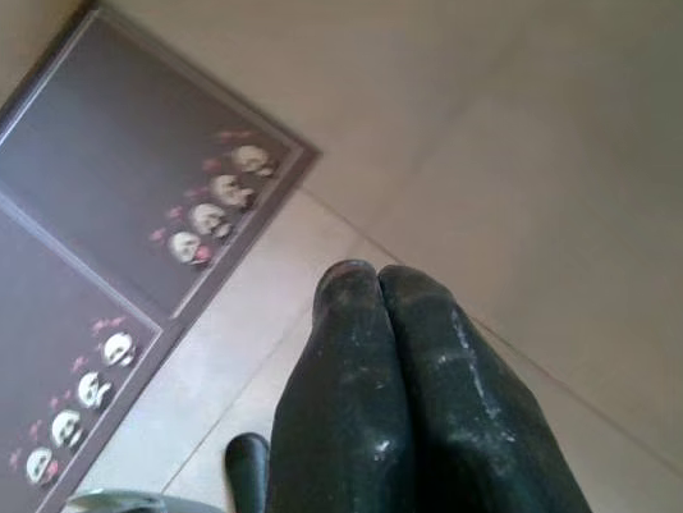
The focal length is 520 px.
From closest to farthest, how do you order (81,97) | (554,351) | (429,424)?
(429,424) < (554,351) < (81,97)

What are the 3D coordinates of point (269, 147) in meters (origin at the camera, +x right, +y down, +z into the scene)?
(-0.101, -0.151, 0.717)

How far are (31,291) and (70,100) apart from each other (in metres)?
0.298

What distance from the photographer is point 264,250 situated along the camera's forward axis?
69.6cm

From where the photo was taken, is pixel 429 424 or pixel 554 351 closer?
pixel 429 424

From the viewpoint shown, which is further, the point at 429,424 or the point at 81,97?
the point at 81,97

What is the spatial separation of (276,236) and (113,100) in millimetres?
344

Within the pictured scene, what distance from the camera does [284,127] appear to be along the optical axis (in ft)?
2.363

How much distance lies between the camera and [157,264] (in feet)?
2.339

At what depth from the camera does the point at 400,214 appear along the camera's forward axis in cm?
68.3

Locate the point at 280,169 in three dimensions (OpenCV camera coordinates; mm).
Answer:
(-84, -119, 709)

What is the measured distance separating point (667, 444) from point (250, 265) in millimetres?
547

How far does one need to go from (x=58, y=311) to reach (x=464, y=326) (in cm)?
78.2

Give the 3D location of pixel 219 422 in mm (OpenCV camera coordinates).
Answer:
(-160, 217, 675)

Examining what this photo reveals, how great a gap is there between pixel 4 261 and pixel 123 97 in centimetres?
30.2

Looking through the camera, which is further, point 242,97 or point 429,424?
point 242,97

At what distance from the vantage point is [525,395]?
0.064 m

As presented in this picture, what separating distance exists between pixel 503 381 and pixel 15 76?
0.910 metres

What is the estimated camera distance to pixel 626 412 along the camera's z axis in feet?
2.047

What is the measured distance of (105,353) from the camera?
2.314ft

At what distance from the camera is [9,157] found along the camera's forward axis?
0.779m

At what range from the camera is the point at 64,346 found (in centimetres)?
71.6

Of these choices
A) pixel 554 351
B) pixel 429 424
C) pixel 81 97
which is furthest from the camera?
pixel 81 97
